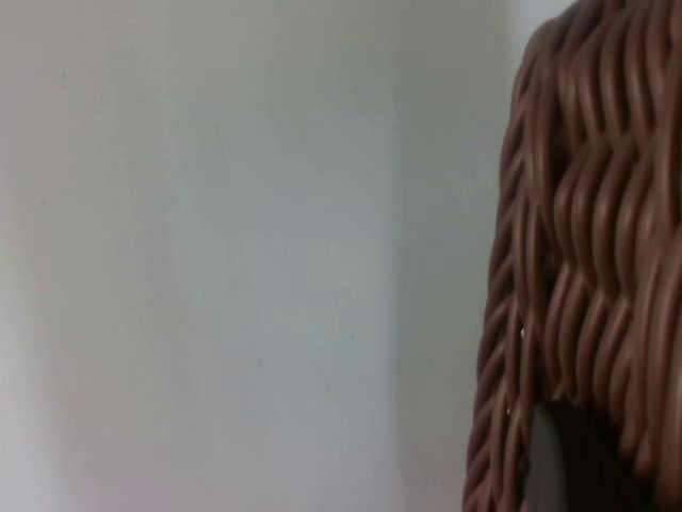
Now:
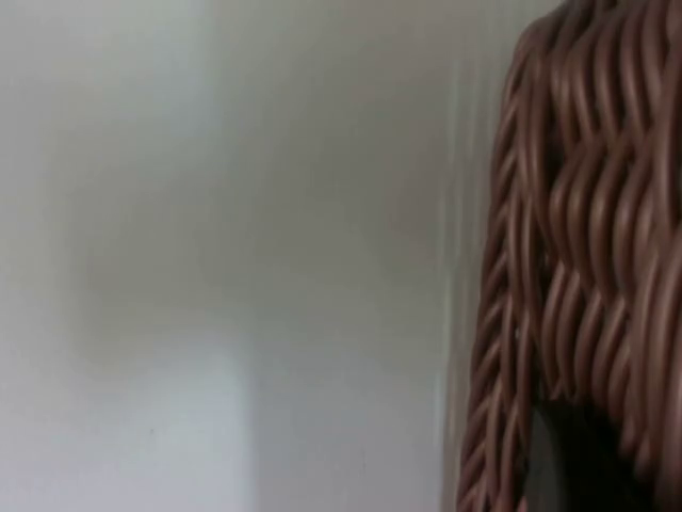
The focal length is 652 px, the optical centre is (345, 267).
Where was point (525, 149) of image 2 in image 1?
moved
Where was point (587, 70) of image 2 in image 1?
moved
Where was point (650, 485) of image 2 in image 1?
on the gripper
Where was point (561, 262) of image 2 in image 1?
moved
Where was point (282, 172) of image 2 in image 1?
out of view
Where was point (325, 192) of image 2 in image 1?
out of view
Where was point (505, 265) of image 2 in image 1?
moved
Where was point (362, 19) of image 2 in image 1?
out of view
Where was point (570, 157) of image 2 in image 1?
moved
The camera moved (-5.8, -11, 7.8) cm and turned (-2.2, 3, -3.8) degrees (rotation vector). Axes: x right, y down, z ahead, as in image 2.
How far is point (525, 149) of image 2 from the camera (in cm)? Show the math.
In image 1: it moved, so can't triangulate
Estimated depth ≈ 12.2 cm
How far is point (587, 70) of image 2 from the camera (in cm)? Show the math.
In image 1: it moved, so can't triangulate
Estimated depth ≈ 11.1 cm
